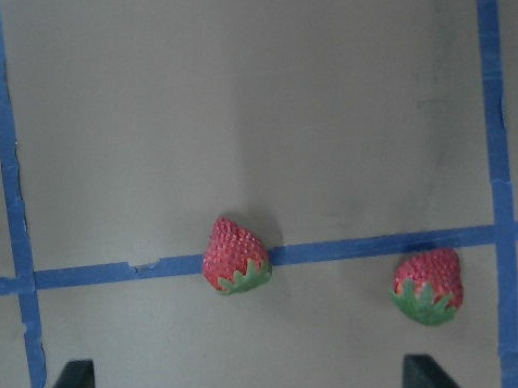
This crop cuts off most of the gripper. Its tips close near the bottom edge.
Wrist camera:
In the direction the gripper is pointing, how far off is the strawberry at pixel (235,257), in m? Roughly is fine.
About 0.07 meters, forward only.
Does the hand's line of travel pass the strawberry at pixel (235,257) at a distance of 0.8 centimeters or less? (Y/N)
N.
